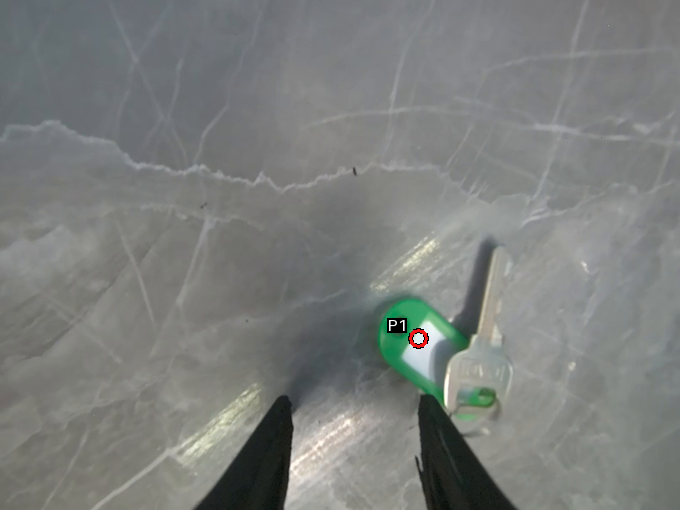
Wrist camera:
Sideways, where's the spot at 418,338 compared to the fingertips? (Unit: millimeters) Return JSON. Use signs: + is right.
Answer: {"right_mm": 23}
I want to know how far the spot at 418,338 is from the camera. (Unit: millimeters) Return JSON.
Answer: {"value_mm": 97}
